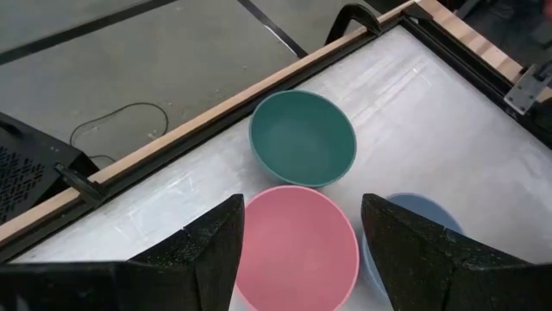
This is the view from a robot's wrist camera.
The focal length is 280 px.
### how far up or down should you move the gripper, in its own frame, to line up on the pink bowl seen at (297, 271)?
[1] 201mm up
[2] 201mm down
2

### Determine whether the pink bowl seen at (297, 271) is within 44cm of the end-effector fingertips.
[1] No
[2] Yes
2

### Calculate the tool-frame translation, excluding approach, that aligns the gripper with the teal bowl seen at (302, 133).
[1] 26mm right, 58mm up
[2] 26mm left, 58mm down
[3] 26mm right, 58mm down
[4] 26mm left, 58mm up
3

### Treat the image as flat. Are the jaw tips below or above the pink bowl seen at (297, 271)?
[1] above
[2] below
1

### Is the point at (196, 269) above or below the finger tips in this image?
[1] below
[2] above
1

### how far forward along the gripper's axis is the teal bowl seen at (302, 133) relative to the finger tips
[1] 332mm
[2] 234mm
1

